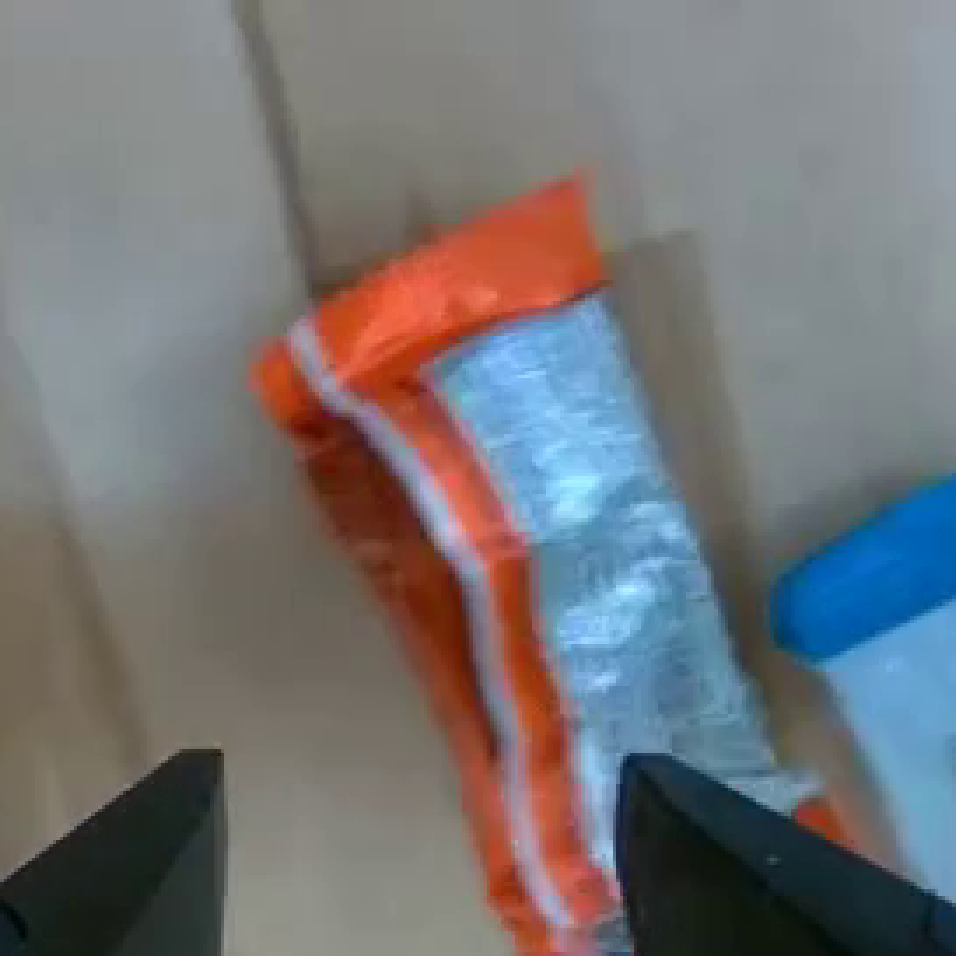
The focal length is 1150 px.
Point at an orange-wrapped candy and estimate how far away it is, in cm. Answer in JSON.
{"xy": [544, 579], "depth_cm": 11.8}
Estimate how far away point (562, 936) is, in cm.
12.4
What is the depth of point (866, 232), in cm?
12.6
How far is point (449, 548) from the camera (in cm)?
11.6
